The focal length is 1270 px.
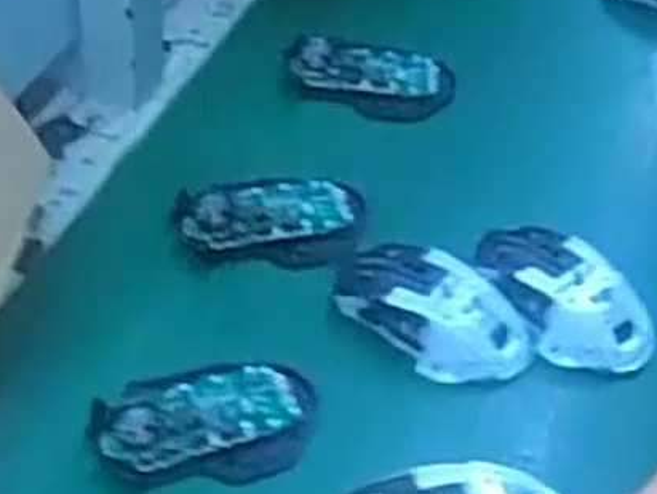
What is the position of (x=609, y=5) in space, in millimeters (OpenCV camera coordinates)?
(211, -181, 950)

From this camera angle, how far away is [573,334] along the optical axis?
0.708 metres

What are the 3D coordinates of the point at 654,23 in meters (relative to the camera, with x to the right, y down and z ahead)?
(0.245, -0.168, 0.952)

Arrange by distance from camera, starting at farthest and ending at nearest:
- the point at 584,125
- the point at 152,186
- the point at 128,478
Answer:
the point at 584,125, the point at 152,186, the point at 128,478

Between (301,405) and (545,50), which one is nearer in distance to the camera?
(301,405)

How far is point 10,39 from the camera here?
0.771 meters

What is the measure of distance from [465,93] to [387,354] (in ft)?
0.799

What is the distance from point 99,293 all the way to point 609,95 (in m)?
0.400

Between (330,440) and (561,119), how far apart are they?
33.6 cm

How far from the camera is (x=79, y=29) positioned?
789 mm

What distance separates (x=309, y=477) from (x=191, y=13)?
41.1 cm

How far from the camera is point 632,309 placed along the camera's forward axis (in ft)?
2.336

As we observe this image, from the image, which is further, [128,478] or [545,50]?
[545,50]

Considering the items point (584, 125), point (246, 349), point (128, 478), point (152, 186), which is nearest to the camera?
point (128, 478)

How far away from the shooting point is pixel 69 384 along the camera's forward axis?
674 millimetres

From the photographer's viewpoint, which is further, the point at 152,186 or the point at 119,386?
the point at 152,186

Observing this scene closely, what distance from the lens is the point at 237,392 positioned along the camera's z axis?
66.9 centimetres

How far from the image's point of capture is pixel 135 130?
834mm

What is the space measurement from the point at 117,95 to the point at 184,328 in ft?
0.675

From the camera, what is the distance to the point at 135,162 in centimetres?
79.1

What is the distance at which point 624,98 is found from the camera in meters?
0.905

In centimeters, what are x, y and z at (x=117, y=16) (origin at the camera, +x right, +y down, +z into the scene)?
(-13.1, -14.3, 79.3)

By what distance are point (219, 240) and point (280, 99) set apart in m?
0.148
